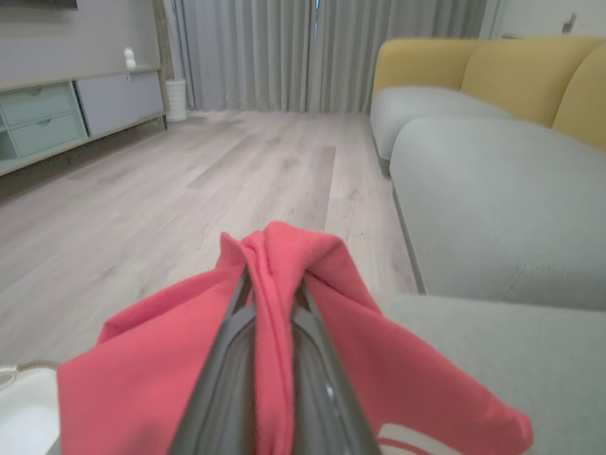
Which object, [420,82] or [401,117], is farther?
[420,82]

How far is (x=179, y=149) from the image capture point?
211.3cm

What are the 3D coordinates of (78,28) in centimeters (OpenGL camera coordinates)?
(-152.3, 136.9, -196.2)

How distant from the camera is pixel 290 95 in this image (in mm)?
3363

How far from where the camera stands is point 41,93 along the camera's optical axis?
1.406 m

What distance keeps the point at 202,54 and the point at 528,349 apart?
3.755 metres

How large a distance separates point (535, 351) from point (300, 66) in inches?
135.37

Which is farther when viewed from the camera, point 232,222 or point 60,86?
point 60,86

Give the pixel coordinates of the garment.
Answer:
[276, 304]

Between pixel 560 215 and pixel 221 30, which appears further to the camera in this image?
pixel 221 30

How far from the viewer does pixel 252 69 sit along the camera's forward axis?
10.777 feet

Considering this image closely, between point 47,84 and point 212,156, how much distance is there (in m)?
0.928

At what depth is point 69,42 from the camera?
6.242ft

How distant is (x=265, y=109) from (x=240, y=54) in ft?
1.948

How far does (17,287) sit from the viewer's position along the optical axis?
0.831 metres

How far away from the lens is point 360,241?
1151mm

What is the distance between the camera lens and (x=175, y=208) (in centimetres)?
132.6

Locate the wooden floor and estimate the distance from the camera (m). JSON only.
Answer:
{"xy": [119, 208], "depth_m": 1.297}

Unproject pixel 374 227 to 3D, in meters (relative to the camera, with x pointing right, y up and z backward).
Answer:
(0.275, -0.003, -1.240)
